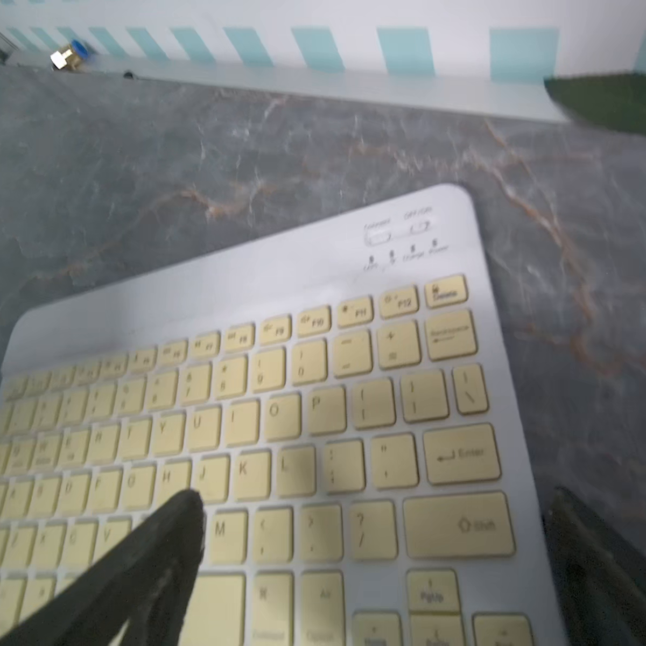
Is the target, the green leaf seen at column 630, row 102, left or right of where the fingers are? right
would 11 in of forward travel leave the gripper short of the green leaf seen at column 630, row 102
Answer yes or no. no
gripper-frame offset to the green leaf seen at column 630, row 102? right by 4.2 in, up by 3.7 in, forward by 4.3 in
